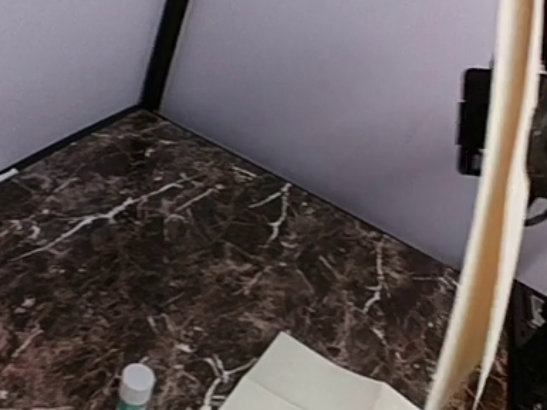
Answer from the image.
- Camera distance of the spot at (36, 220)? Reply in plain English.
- Maybe 0.528 meters.
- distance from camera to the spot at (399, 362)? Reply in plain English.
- About 0.543 meters.
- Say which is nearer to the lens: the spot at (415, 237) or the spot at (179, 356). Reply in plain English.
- The spot at (179, 356) is closer.
